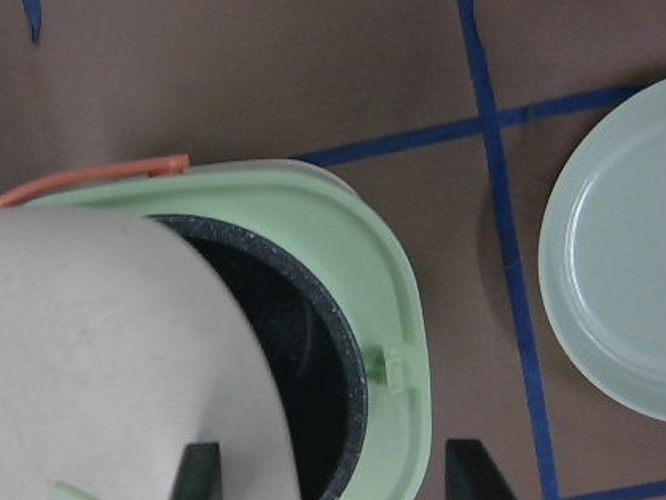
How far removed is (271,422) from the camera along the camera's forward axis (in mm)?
168

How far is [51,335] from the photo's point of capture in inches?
7.30

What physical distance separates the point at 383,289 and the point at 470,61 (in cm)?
20.7

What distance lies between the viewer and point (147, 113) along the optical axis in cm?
42.3

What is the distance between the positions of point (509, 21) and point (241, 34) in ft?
0.494

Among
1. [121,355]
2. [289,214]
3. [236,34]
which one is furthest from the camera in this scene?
[236,34]

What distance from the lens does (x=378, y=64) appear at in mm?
420

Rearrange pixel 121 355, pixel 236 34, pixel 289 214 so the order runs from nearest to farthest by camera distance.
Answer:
pixel 121 355
pixel 289 214
pixel 236 34

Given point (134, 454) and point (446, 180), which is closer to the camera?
point (134, 454)

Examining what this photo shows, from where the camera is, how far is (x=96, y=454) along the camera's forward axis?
185 millimetres

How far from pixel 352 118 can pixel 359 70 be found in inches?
1.07

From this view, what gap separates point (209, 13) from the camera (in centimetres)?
41.3

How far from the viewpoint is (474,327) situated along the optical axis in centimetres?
44.9

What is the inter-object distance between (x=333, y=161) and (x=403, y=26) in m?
0.086

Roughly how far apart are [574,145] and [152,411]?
1.075ft

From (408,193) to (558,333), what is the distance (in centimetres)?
11.3

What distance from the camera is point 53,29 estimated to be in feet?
1.355

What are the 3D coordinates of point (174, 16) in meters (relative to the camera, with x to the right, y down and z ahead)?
(-0.090, -0.134, 0.413)

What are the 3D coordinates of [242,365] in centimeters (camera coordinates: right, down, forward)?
(-2.1, 2.7, 17.1)

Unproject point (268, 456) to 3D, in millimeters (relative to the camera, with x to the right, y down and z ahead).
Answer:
(-14, 46, 166)

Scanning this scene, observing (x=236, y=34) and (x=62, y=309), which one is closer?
(x=62, y=309)

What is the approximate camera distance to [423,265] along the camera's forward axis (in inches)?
17.38

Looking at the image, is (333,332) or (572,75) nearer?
(333,332)
